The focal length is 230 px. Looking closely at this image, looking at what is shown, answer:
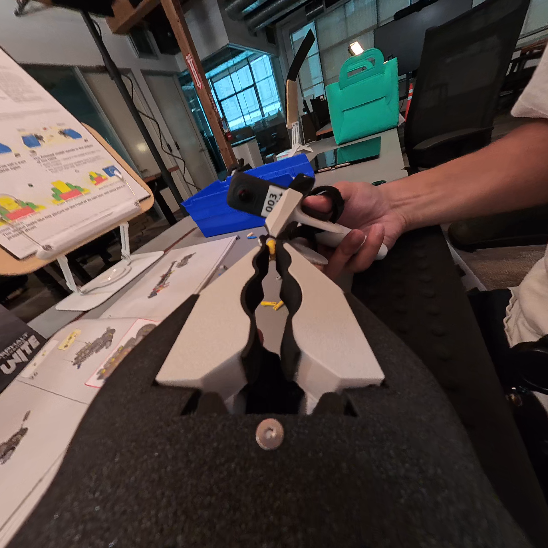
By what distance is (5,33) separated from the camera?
2.75 meters

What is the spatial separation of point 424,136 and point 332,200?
121.9 centimetres

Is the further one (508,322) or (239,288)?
(508,322)

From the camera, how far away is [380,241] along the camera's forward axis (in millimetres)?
233

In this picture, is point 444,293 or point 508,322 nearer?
point 444,293

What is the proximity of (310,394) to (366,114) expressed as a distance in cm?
135.9

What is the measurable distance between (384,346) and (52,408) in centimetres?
36.5

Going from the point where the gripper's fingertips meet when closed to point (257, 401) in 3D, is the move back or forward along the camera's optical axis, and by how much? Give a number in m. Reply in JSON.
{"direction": "forward", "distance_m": 0.043}

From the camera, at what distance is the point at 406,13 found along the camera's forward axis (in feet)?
14.75

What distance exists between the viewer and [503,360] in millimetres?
176

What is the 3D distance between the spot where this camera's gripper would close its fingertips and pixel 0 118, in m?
0.62

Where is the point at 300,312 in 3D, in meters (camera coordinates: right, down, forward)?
(0.010, 0.014, 0.087)

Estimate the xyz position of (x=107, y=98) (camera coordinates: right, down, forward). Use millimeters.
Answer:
(-2733, -2883, 3773)

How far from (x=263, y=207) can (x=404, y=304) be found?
192 millimetres

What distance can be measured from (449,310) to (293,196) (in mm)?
160

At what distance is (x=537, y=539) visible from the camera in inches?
3.68

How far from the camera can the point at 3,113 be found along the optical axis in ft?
1.39

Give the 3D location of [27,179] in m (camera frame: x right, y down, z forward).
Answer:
(-0.441, -0.169, 0.411)

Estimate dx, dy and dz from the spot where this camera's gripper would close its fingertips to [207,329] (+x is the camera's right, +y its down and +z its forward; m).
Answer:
(-0.023, 0.034, -0.073)

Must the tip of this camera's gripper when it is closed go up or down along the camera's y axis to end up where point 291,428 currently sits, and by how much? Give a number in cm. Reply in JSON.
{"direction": "down", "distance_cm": 4.8}

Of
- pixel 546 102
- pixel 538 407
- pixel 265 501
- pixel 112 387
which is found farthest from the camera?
pixel 546 102

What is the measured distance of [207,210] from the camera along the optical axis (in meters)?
0.55

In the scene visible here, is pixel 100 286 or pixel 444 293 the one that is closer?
pixel 444 293

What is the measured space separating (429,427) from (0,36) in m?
5.08

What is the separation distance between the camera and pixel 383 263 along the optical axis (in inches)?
10.44

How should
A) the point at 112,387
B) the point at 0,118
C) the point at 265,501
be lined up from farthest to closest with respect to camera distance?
the point at 0,118
the point at 112,387
the point at 265,501

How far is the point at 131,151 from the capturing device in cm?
411.3
